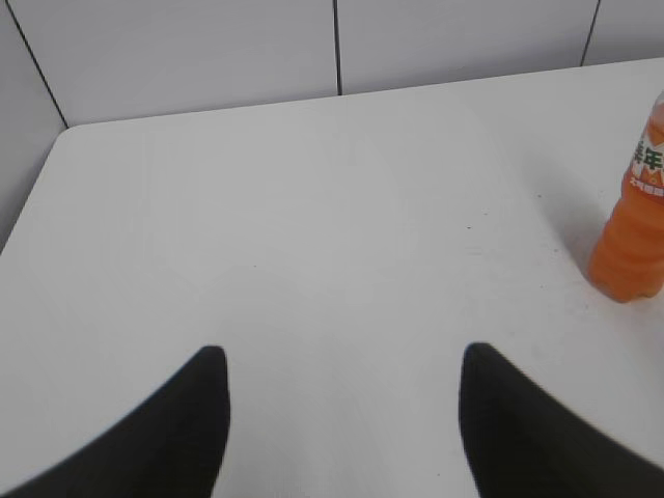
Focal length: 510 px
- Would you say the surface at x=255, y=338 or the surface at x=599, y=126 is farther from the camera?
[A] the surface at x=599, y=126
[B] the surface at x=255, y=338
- [A] the surface at x=599, y=126
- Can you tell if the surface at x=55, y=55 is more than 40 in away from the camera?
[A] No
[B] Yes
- [A] No
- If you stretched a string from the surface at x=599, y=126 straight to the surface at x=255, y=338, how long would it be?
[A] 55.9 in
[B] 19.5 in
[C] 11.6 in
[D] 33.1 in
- [B] 19.5 in
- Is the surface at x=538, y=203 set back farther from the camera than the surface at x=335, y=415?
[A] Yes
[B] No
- [A] Yes
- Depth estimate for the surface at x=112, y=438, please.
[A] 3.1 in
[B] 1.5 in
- [A] 3.1 in
